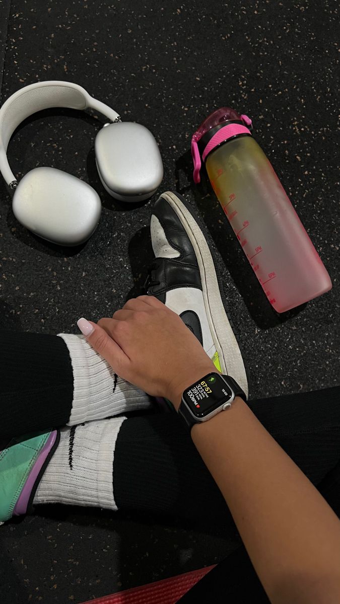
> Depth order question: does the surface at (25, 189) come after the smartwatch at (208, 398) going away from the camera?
yes
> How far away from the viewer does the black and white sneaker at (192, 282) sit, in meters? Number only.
0.70
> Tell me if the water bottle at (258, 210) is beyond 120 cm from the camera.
no
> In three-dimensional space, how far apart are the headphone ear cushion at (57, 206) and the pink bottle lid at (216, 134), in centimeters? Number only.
22
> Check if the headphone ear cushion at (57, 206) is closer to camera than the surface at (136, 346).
no
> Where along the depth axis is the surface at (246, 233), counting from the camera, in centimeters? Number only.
71
